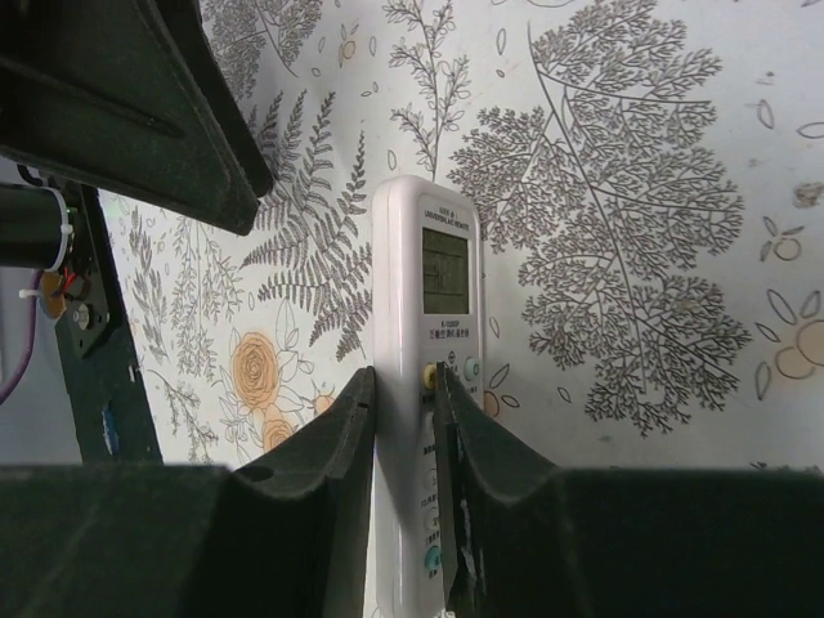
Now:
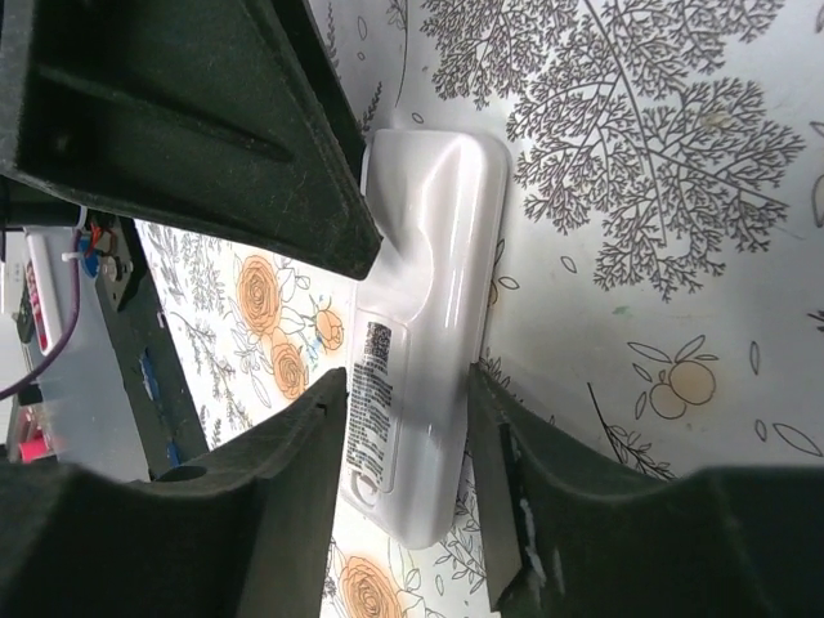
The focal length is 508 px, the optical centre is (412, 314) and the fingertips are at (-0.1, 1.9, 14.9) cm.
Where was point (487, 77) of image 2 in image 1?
[504, 229]
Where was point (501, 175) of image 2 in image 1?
[511, 311]
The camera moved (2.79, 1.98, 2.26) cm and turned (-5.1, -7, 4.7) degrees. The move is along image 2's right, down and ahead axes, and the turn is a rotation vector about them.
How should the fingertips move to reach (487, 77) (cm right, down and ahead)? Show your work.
In image 1: (504, 229)
Lens distortion: small
Without the rotation = (504, 229) rotated by (5.1, 7, -4.7) degrees = (563, 168)
Shift in y = 168 - 77 = 91 px
Pixels from centre = 168 - 314 = -146 px
Depth = (focal length × move down - pixels from centre × move ahead) / shift = (508 × 1.98 - (-146) × 2.26) / 91 = (1005.84 - (-329.96)) / 91 = 1335.8 / 91 = 14.7 cm
Right of the camera = (x - centre x) × depth / focal length = (487 - 412) × 14.7 / 508 = 2.2 cm
Down from the camera = (y - centre y) × depth / focal length = (77 - 314) × 14.7 / 508 = -6.9 cm
From the fingertips = (right, down, depth) - fingertips = (2.2, -6.9, 14.7) - (-0.1, 1.9, 14.9) = (2.3, -8.8, -0.2) cm
Between the fingers? no
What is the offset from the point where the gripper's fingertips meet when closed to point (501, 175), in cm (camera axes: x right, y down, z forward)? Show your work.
In image 1: (511, 311)
Lens distortion: small
Without the rotation = (511, 311) rotated by (5.1, 7, -4.7) degrees = (576, 254)
Shift in y = 254 - 175 = 79 px
Pixels from centre = 254 - 314 = -60 px
Depth = (focal length × move down - pixels from centre × move ahead) / shift = (508 × 1.98 - (-60) × 2.26) / 79 = (1005.84 - (-135.6)) / 79 = 1141.44 / 79 = 14.4 cm
Right of the camera = (x - centre x) × depth / focal length = (501 - 412) × 14.4 / 508 = 2.5 cm
Down from the camera = (y - centre y) × depth / focal length = (175 - 314) × 14.4 / 508 = -3.9 cm
From the fingertips = (right, down, depth) - fingertips = (2.5, -3.9, 14.4) - (-0.1, 1.9, 14.9) = (2.6, -5.8, -0.5) cm
Between the fingers? no
